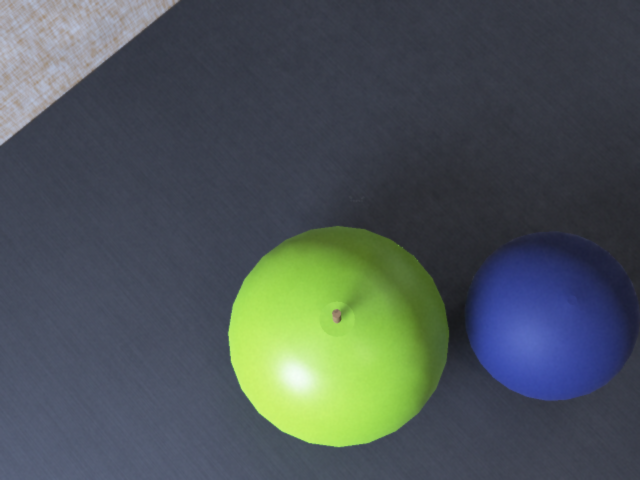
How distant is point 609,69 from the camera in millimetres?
327

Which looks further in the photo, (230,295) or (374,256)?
(230,295)

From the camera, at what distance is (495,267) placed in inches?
10.39

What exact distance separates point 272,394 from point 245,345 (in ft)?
0.056

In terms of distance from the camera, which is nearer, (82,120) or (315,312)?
(315,312)

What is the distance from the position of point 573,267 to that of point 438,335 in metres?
0.047

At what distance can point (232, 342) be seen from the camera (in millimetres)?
258

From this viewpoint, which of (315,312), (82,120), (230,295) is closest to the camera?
(315,312)

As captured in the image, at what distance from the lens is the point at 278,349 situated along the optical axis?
0.789 ft

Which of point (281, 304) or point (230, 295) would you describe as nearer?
point (281, 304)

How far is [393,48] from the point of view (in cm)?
33.2

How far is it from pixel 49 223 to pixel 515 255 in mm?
179

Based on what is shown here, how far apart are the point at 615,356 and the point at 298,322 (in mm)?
100

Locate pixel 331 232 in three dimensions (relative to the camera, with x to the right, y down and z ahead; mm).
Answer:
(4, -2, 259)

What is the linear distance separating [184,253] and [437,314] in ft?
0.358

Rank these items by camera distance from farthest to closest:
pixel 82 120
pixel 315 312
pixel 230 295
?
pixel 82 120 → pixel 230 295 → pixel 315 312

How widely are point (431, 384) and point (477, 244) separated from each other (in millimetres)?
77

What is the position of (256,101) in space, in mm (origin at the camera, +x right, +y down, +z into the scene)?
(-26, -56, 329)

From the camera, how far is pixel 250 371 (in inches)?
9.79

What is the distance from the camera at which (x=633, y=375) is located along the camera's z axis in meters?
0.296

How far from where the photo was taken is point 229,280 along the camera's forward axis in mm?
310

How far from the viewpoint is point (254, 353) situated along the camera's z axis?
0.807 ft

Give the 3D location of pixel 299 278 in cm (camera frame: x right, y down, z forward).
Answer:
(-0.6, 1.2, 24.5)
